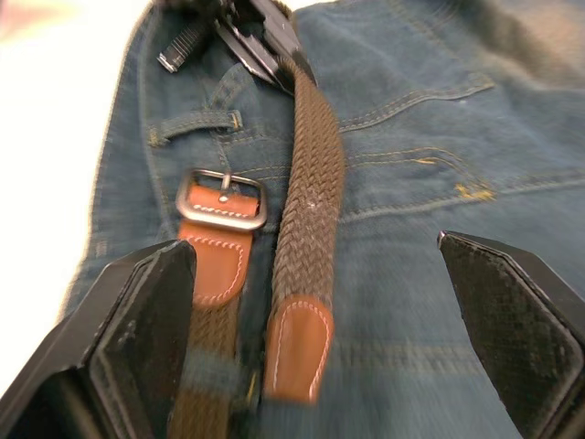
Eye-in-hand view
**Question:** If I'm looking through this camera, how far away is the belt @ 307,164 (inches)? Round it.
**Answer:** 6 in.

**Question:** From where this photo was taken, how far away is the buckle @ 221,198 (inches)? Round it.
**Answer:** 6 in.

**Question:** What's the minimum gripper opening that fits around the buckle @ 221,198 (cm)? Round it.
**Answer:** 4 cm.

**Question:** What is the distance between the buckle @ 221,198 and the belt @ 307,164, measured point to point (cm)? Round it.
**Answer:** 4 cm.

